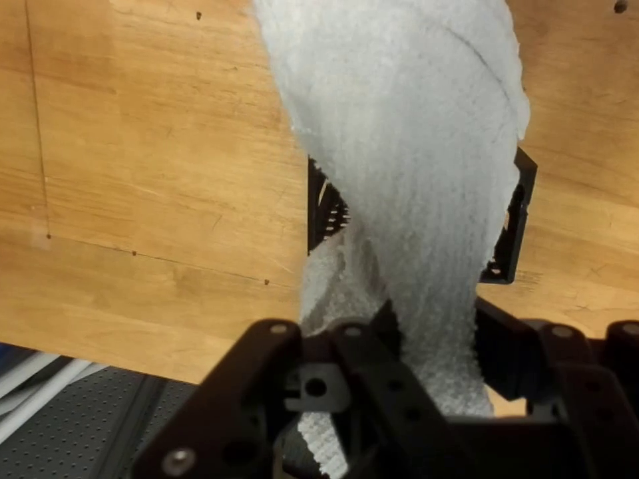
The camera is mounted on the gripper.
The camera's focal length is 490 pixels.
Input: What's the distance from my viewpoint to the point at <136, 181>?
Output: 0.459 metres
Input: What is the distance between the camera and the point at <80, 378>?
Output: 1.143 metres
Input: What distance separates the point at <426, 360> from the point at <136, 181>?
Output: 0.412 metres
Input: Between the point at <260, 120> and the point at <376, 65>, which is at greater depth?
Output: the point at <260, 120>
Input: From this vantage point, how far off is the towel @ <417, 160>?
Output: 0.133 metres
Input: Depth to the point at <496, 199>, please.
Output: 0.138 metres
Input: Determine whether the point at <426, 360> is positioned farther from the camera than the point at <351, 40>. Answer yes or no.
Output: no
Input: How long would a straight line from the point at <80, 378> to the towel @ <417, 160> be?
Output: 1.211 metres
